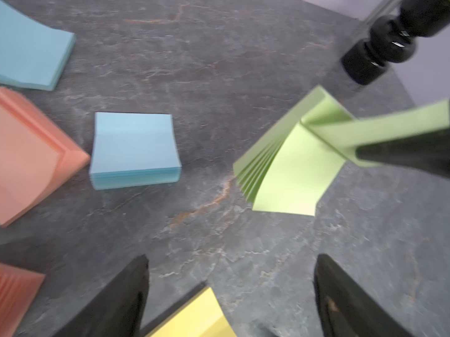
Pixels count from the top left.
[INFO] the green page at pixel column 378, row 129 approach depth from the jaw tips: 32 millimeters.
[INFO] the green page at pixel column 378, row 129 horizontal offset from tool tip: Right 74 millimeters.
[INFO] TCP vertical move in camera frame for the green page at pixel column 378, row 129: Up.
